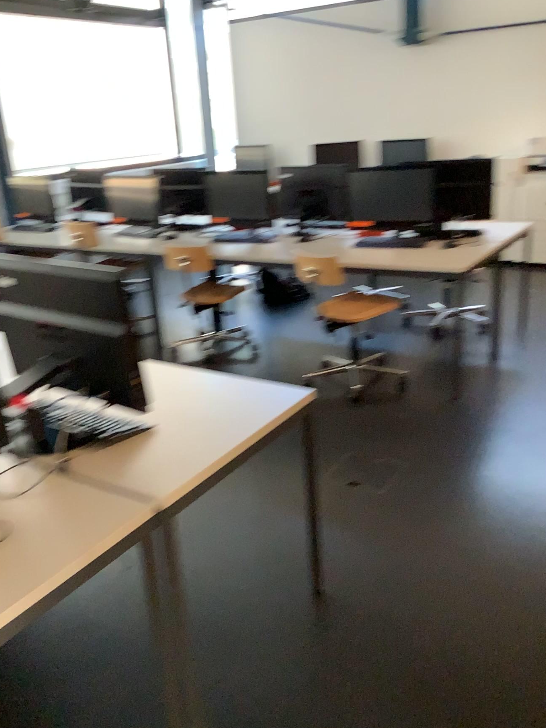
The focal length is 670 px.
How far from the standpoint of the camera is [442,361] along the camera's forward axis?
4199mm

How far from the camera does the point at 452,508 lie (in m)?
2.75

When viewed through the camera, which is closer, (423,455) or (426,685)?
(426,685)

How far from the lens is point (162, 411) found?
80.1 inches

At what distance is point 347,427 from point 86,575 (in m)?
2.31

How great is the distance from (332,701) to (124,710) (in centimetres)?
57

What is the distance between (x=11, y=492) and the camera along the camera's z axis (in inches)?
63.5

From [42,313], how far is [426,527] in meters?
1.70

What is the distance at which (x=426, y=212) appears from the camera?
4.13 meters

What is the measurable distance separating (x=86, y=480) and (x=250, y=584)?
0.95 m

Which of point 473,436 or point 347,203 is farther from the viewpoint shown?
point 347,203

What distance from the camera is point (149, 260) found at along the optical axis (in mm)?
4390

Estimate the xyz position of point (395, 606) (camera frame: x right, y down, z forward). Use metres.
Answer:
(0.40, 0.80, 2.23)

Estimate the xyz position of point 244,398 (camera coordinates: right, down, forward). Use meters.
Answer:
(-0.09, 0.11, 2.09)

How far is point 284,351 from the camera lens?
4.63 meters

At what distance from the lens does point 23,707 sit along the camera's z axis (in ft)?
6.29

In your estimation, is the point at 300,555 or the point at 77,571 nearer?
the point at 77,571

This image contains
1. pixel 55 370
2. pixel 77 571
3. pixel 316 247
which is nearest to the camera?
pixel 77 571

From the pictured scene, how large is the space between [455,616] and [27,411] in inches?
58.0

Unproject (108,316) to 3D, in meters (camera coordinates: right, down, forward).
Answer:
(-0.39, -0.11, 1.60)

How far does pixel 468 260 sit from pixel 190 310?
6.22ft

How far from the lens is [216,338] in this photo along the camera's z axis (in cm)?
473

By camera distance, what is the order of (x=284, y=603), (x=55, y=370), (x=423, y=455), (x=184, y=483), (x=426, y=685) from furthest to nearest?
(x=423, y=455) → (x=284, y=603) → (x=426, y=685) → (x=55, y=370) → (x=184, y=483)
